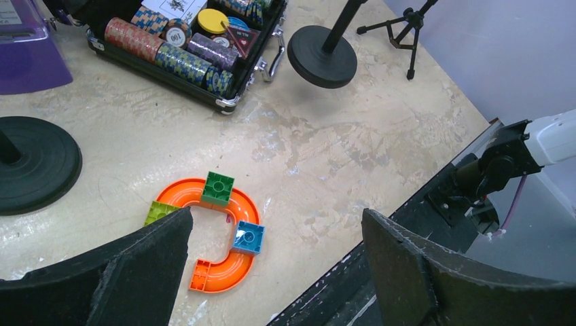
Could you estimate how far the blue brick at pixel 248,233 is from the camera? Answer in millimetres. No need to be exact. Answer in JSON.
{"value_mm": 336}
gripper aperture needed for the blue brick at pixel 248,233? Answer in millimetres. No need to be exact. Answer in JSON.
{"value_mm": 35}
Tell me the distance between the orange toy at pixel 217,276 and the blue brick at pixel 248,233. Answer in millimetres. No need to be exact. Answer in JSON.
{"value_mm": 57}
